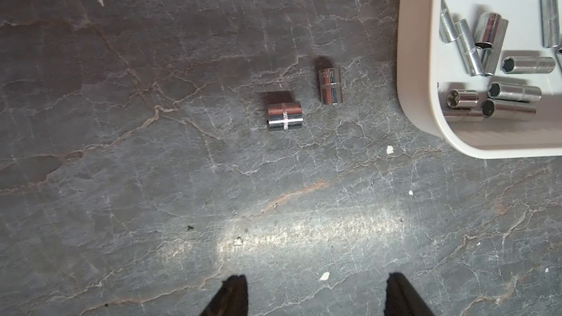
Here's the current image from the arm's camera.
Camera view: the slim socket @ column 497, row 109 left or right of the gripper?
right

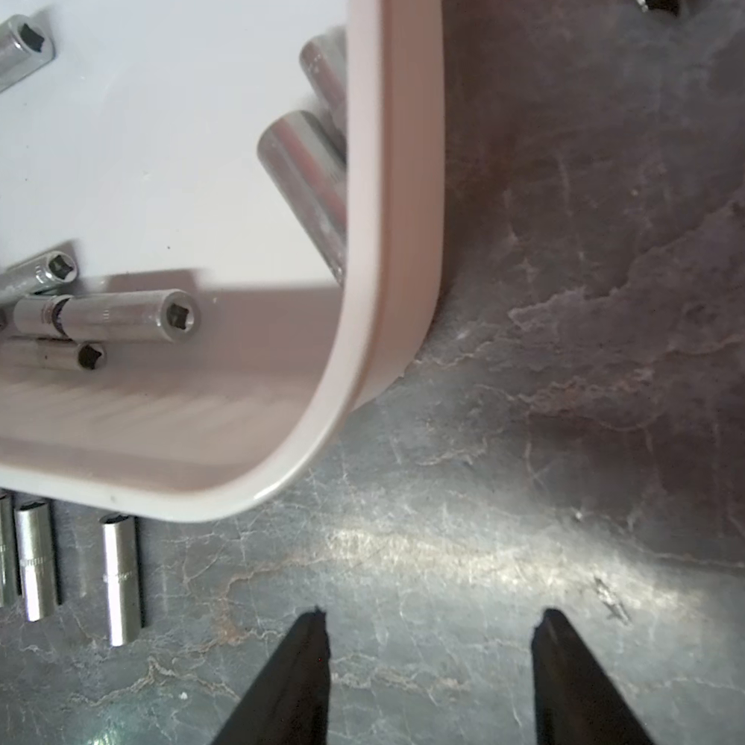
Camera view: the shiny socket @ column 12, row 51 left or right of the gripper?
left

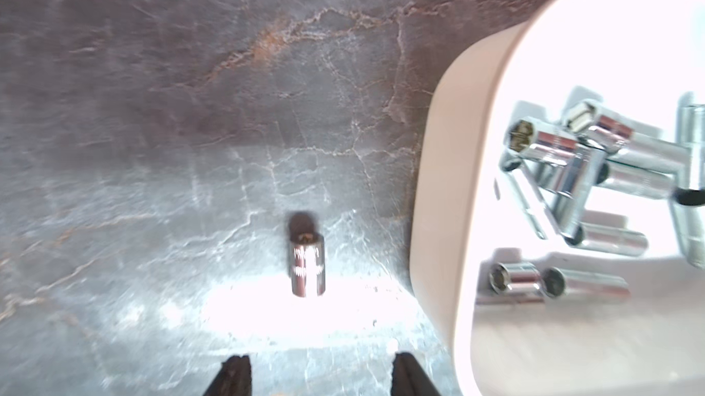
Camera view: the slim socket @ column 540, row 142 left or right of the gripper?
right

